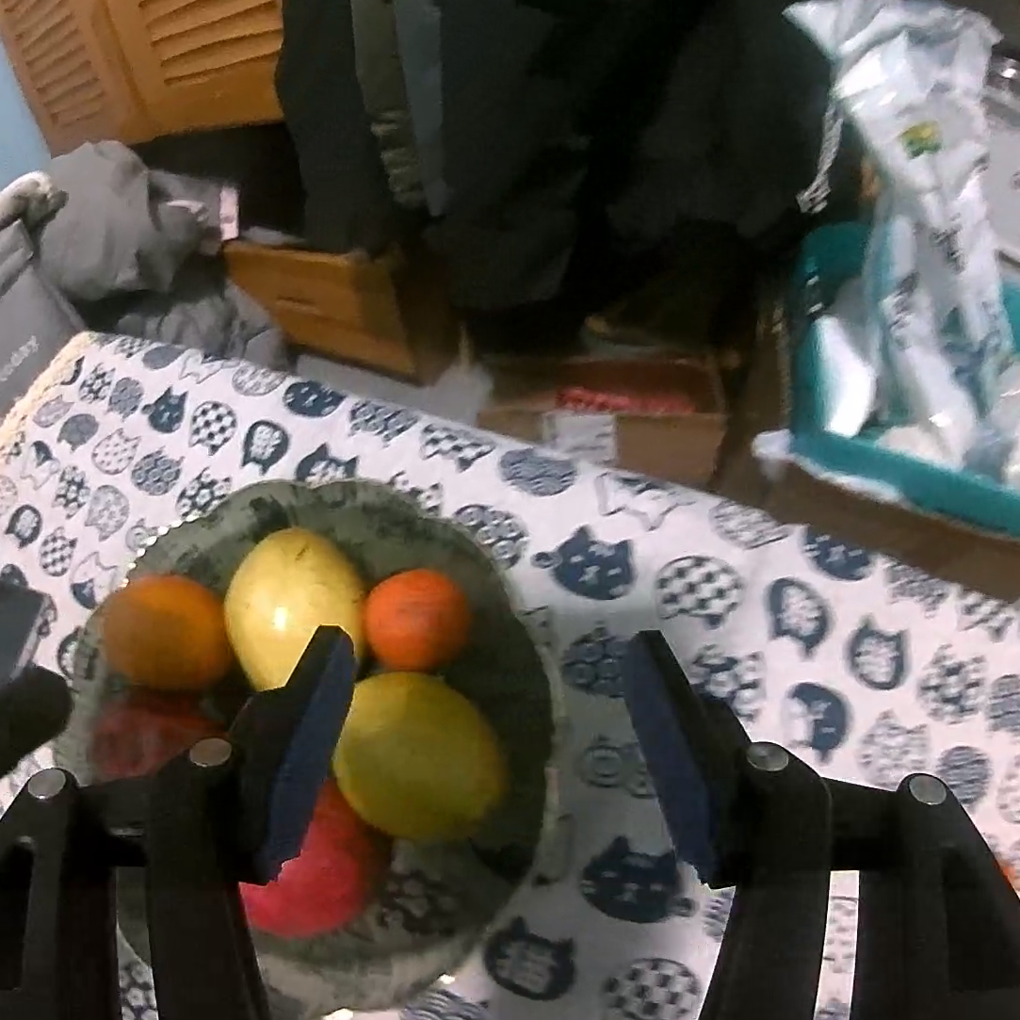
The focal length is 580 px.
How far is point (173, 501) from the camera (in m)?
0.336
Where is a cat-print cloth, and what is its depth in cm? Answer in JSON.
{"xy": [884, 671], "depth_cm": 21.8}
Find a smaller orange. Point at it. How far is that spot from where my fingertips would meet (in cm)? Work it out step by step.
Where the fingertips would meet: pixel (490, 657), depth ≈ 12.9 cm
Smaller orange: pixel (418, 617), depth ≈ 22.6 cm
Ahead = object depth − fingertip depth = 22.6 − 12.9 = 9.7 cm
Right of the fingertips ≈ -2.8 cm
Down from the fingertips ≈ 1.1 cm
Straight-line distance = √(ahead² + right² + down²) = √(9.7² + (-2.8)² + 1.1²) = 10.2 cm
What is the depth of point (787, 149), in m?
0.327
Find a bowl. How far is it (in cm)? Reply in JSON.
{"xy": [440, 898], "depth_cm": 20.2}
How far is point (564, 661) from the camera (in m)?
0.252
